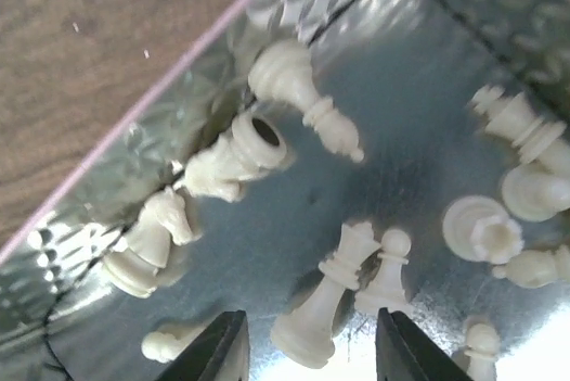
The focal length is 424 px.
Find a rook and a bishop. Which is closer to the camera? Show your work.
Rook: pixel (483, 230), depth: about 9.4 cm
Bishop: pixel (301, 93), depth: about 11.4 cm
Compare the depths: 9.4 < 11.4
Closer to the camera: rook
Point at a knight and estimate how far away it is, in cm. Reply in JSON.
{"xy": [155, 239], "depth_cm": 12.7}
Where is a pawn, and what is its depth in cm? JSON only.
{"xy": [391, 271], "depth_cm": 11.5}
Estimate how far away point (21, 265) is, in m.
0.104
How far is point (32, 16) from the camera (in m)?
0.154
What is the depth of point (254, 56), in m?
0.109
